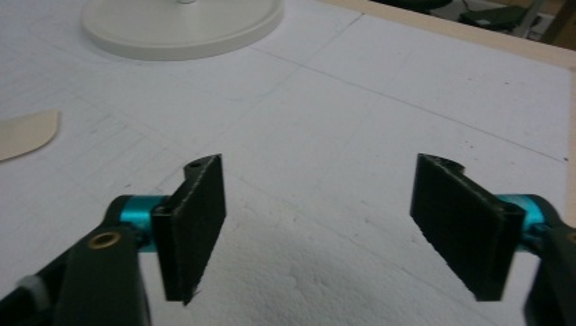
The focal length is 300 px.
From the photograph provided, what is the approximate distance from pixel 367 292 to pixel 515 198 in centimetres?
7.6

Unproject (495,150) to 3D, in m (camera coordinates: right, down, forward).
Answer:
(0.133, -0.008, 0.188)

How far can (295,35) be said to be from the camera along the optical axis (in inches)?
11.28

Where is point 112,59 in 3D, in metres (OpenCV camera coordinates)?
(-0.154, -0.091, 0.257)

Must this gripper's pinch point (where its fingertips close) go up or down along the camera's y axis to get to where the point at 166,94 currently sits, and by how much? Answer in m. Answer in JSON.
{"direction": "up", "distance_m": 0.059}

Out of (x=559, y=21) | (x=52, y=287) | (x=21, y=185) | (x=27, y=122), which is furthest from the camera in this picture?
(x=559, y=21)

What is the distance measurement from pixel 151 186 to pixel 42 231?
54mm

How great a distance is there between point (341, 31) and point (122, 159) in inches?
9.09

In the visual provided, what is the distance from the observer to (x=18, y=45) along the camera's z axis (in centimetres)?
27.2

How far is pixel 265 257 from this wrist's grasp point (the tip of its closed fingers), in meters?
0.051

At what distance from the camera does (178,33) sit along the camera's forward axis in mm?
265

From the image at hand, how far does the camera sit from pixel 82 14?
0.292 m

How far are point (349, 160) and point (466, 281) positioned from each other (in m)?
0.109

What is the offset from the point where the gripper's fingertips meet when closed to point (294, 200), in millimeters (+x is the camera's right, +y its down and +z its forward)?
(-5, 14, 49)

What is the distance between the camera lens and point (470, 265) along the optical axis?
7.5cm

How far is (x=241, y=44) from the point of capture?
268mm

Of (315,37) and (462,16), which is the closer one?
(315,37)

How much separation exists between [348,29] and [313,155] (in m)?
0.180

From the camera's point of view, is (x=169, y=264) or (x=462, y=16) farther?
(x=462, y=16)

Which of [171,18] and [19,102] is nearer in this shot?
[19,102]

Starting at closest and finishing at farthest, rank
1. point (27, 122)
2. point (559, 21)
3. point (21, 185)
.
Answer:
point (21, 185) → point (27, 122) → point (559, 21)

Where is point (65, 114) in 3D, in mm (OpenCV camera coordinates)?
(-157, -34, 208)

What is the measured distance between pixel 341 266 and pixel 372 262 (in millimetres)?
15

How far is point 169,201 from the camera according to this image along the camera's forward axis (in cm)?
7.5

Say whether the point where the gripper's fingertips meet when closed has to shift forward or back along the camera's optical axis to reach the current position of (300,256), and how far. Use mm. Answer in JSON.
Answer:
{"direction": "forward", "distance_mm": 28}

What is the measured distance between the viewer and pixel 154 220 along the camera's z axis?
0.223 ft

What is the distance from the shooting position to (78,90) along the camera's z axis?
22.7 cm
